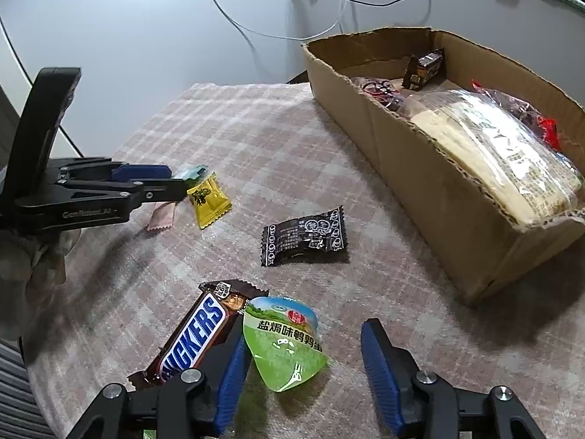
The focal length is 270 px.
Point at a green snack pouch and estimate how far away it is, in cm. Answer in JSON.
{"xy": [279, 327], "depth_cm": 10.8}
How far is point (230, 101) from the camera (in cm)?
30.0
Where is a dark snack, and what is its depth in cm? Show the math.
Location: (319, 235)
Edge pixels: (261, 251), (345, 229)
Apparent span = √((345 − 261)² + (251 − 229)²) = 87 px
True span ≈ 5.1 cm
Distance from the camera = focal length × true span / apparent span = 270 × 5.1 / 87 = 15.8 cm
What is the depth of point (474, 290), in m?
0.105
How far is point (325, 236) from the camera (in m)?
0.149
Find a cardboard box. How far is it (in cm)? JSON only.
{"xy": [484, 251], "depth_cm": 8.7}
